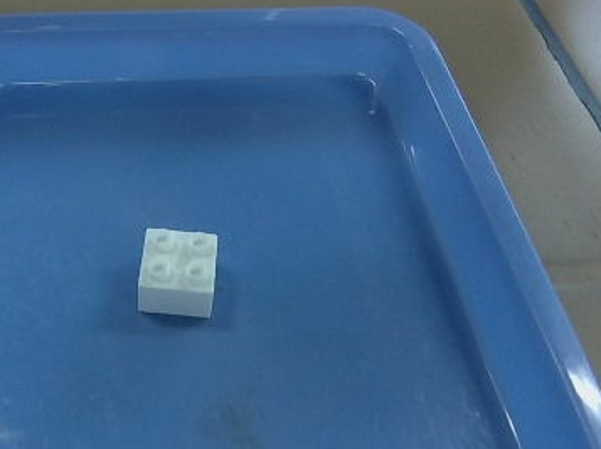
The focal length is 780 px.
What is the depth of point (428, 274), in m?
0.363
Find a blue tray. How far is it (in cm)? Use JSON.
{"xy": [386, 345], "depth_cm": 33.8}
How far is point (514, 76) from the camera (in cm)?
45.8
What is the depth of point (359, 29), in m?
0.433
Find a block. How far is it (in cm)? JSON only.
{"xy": [177, 276], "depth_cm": 33.2}
